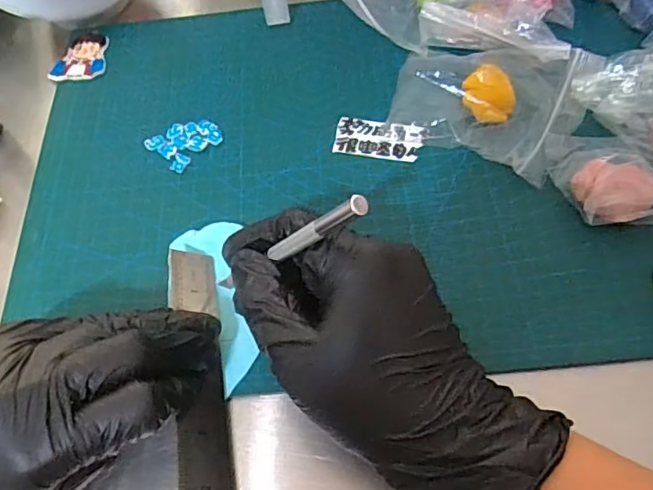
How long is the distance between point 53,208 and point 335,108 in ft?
0.622

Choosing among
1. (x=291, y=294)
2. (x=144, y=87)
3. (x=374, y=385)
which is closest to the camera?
(x=374, y=385)

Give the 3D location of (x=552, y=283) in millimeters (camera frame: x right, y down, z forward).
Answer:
(120, 21, 298)

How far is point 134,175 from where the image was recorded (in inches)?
14.08

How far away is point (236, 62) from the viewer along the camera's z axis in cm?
40.3

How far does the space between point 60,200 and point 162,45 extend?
0.148 meters

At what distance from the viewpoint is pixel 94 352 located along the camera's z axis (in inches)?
8.88

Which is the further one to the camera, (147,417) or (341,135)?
(341,135)

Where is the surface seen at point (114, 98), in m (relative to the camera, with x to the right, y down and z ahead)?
(-0.149, -0.103, 0.393)

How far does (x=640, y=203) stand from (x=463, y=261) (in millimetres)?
94

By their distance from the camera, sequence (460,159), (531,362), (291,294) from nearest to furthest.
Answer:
(291,294)
(531,362)
(460,159)

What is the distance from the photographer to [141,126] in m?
0.378

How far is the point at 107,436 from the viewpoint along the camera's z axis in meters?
0.213

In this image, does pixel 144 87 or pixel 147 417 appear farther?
pixel 144 87

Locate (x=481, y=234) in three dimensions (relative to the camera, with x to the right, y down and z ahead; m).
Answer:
(0.087, -0.006, 0.316)

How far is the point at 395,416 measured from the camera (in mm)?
205

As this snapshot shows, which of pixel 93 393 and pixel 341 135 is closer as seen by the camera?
pixel 93 393

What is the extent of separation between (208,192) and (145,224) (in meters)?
0.042

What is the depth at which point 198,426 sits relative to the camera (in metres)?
0.262

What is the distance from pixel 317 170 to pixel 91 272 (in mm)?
147

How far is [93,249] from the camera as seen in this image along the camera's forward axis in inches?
13.11

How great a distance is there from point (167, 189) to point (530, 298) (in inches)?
8.82

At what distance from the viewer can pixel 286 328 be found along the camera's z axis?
0.741 feet
